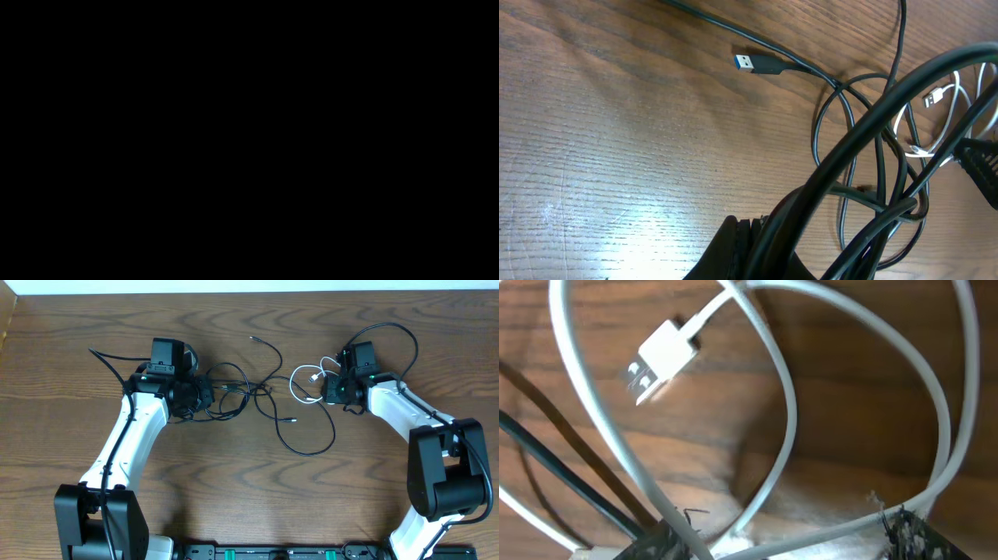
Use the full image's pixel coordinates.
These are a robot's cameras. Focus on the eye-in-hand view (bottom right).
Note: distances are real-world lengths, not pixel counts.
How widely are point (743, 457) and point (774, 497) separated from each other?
0.02m

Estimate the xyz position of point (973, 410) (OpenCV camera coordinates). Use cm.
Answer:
(6.4, -0.3, 9.9)

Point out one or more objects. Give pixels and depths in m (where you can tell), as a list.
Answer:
- white plug [665, 360]: 0.124 m
- white cable [789, 411]

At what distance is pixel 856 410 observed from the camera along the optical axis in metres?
0.11

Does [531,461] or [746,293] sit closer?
[746,293]

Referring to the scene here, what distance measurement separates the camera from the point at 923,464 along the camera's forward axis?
0.10 m

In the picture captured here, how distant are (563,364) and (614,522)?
0.195 ft

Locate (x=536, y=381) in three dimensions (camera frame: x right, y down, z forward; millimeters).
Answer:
(-77, -14, 142)

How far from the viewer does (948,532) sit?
4.08 inches

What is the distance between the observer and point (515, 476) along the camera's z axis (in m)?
0.15

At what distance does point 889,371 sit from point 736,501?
6.3 centimetres

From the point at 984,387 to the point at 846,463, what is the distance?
0.04m

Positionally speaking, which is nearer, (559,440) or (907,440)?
(907,440)

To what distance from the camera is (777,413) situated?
11.6 centimetres

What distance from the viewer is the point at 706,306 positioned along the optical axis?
120 millimetres

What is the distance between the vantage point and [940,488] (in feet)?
0.34

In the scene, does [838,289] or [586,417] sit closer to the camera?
[838,289]

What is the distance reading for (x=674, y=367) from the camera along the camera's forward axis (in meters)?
0.12
